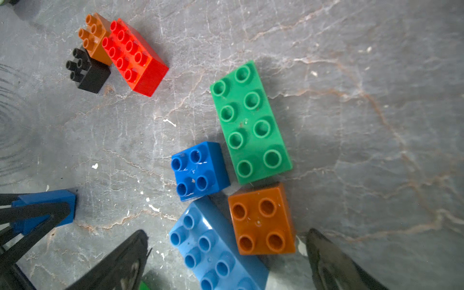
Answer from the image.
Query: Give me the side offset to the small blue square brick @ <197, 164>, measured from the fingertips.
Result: left 2.1cm
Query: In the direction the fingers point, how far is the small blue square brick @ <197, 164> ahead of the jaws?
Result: 3.1cm
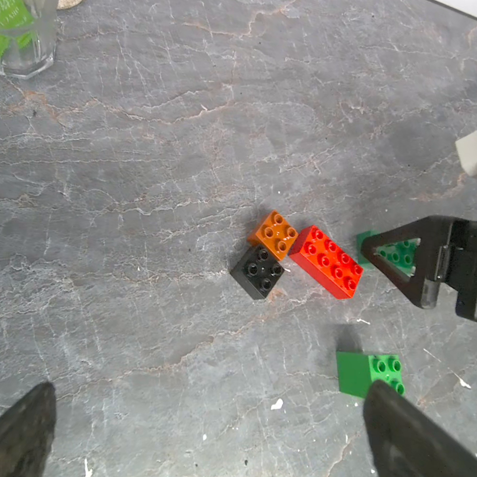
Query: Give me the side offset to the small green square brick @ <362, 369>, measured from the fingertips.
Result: right 12.7cm
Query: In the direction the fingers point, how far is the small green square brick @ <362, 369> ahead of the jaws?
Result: 11.9cm
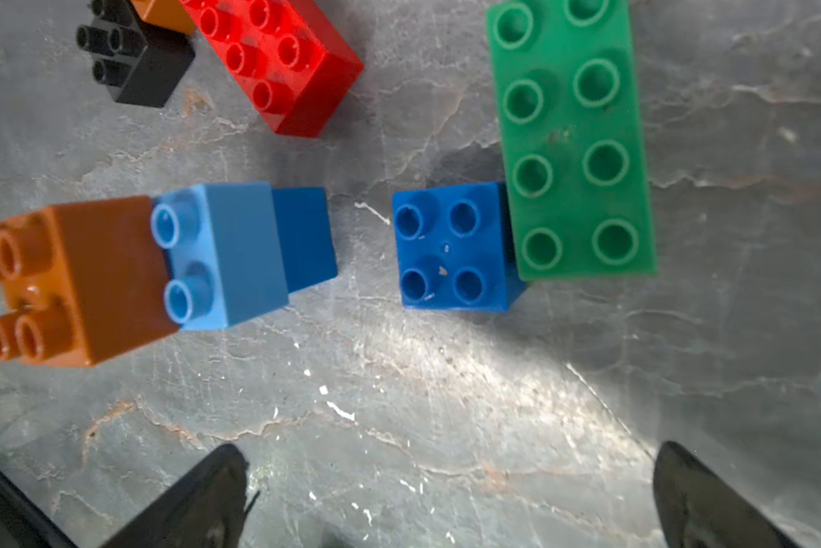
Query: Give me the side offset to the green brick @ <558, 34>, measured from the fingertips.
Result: right 2.4cm
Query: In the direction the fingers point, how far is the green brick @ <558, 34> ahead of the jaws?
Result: 3.9cm
